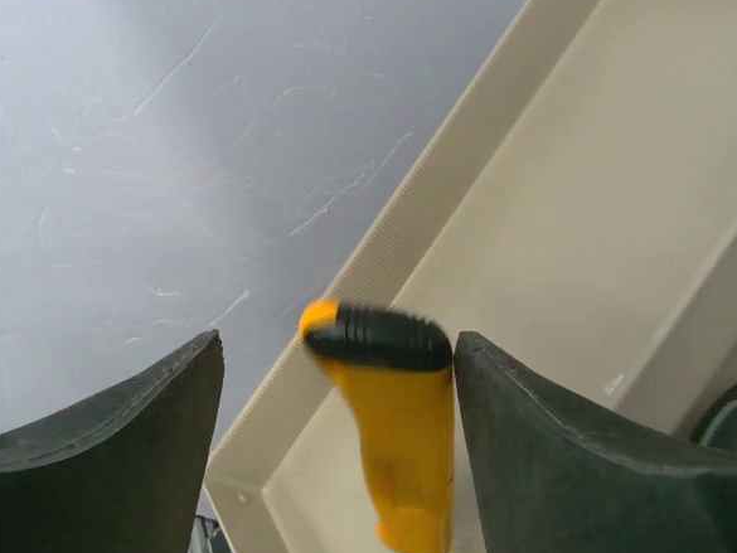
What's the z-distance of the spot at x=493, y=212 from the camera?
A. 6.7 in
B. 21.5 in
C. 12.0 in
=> C
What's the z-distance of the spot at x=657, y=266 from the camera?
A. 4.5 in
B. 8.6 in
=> B
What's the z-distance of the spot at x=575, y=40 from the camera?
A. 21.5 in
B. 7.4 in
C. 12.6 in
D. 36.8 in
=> C
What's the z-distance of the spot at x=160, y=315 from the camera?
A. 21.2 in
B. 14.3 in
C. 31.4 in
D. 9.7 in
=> A
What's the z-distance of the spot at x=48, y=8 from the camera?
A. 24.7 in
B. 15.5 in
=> B
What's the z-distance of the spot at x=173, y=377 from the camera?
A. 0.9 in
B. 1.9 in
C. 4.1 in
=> C
